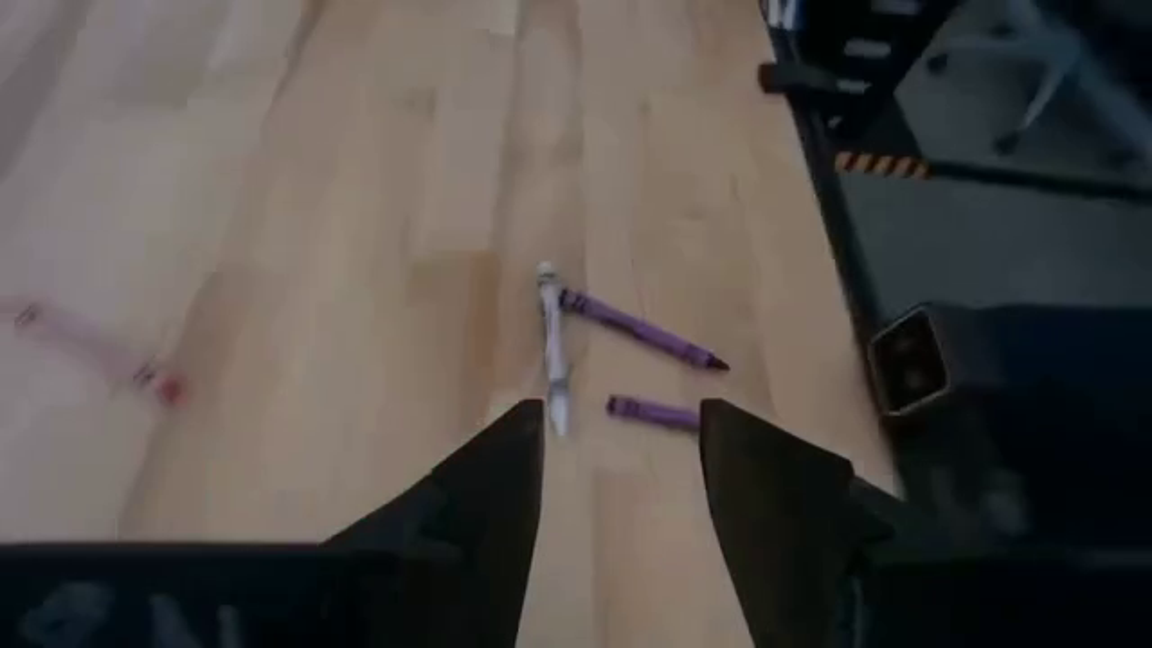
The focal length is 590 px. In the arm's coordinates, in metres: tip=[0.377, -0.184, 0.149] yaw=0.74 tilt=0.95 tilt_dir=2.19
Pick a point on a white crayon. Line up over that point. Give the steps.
White crayon: pixel (553, 348)
Going straight down, the gripper lands at: (547, 582)
Gap right in the picture ~ -0.001 m
Gap up in the picture ~ 0.106 m
Picture right, in the arm's axes = (cos(yaw), sin(yaw)) = (cos(0.74), sin(0.74)) = (0.738, 0.674)
Picture up, in the arm's axes = (-sin(yaw), cos(yaw)) = (-0.674, 0.738)
Move = gap right * picture right + gap up * picture up = -0.001 * (0.738, 0.674) + 0.106 * (-0.674, 0.738) = (-0.072, 0.078) m
Target = tip + move = (0.377, -0.184) + (-0.072, 0.078) = (0.305, -0.106) m
Distance to move = sqrt((-0.072)**2 + 0.078**2) = 0.106 m
Lined up before moving (within 0.02 m)? 0.106 >= 0.02, so no
